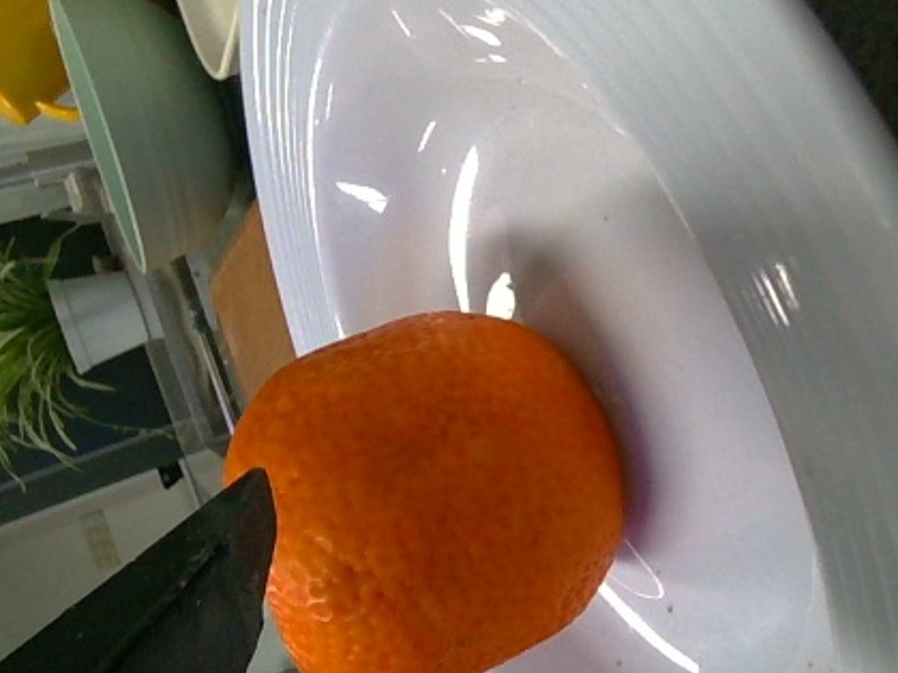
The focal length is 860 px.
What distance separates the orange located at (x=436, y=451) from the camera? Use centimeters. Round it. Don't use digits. fourteen centimetres
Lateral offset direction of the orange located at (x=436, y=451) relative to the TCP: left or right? left
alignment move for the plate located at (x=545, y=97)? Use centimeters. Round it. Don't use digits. one centimetre to the left, three centimetres up
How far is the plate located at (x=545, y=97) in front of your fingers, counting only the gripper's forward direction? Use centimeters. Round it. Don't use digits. six centimetres
